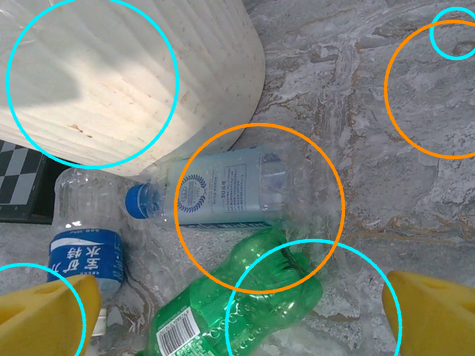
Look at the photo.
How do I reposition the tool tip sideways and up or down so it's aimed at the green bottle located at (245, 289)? right 3 mm, down 62 mm
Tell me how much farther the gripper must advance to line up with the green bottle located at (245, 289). approximately 59 mm
